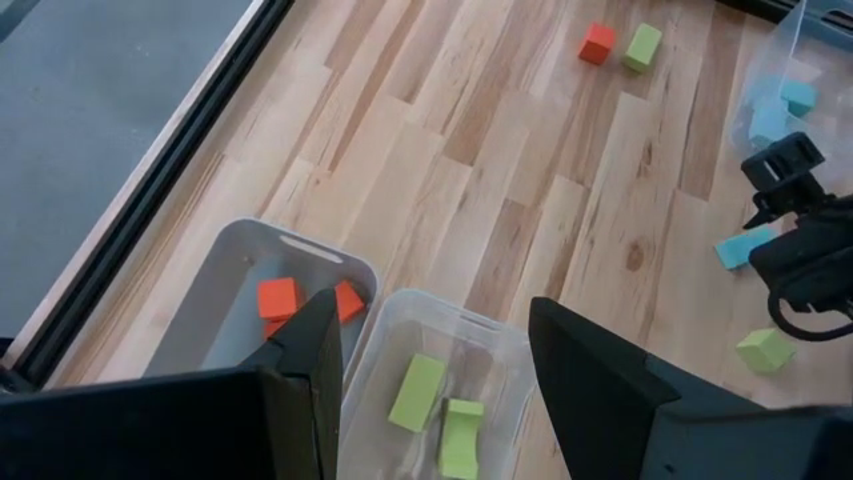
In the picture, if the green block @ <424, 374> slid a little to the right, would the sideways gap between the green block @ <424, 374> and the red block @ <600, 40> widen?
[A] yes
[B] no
B

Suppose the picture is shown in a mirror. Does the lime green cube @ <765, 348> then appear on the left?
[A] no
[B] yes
B

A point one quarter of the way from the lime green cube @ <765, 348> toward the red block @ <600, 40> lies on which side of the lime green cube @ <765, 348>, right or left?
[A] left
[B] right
A

